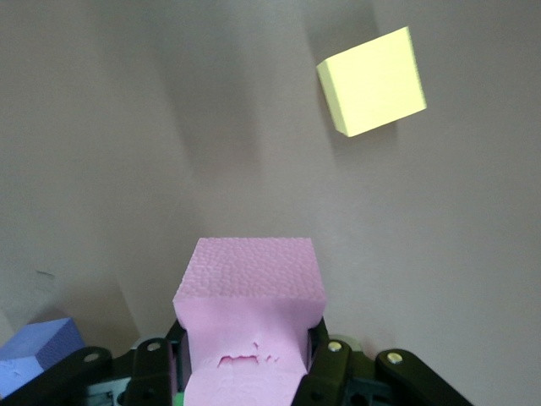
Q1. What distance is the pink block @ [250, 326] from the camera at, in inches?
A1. 5.6 inches

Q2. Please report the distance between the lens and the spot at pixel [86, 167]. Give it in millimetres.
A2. 326 millimetres

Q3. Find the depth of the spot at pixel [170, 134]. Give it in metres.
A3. 0.315 metres

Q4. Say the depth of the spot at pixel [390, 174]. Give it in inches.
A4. 12.8 inches

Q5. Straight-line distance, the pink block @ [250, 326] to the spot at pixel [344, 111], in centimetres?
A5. 17.4 centimetres

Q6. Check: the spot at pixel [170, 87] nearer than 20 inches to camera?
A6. Yes

